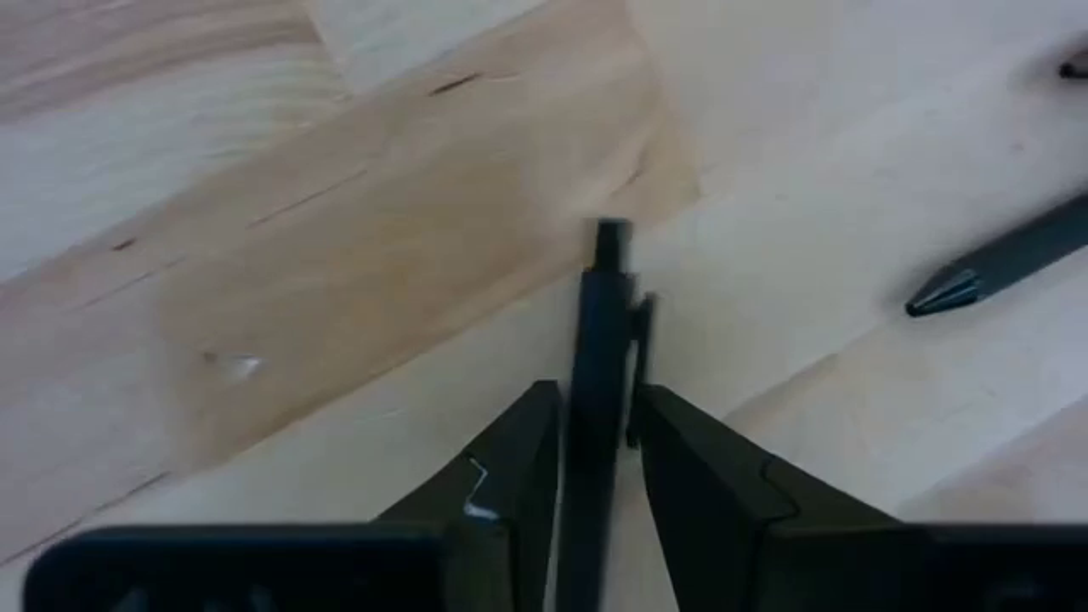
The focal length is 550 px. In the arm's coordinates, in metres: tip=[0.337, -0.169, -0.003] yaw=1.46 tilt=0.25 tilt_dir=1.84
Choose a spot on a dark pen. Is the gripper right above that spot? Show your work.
Dark pen: at (592, 400)
Going straight down, the gripper lands at: (599, 408)
Error right in the picture ≈ -0.004 m
Error up in the picture ≈ 0.005 m
Picture right, in the arm's axes = (cos(yaw), sin(yaw)) = (cos(1.46), sin(1.46)) = (0.111, 0.994)
Picture up, in the arm's axes = (-sin(yaw), cos(yaw)) = (-0.994, 0.111)
Move = error right × picture right + error up × picture up = -0.004 × (0.111, 0.994) + 0.005 × (-0.994, 0.111) = (-0.005, -0.003) m
Goal = tip + move = (0.337, -0.169) + (-0.005, -0.003) = (0.332, -0.172) m
Length of the move = √((-0.005)² + (-0.003)²) = 0.006 m
Lined up (within 0.02 m)? 0.006 < 0.02, so yes
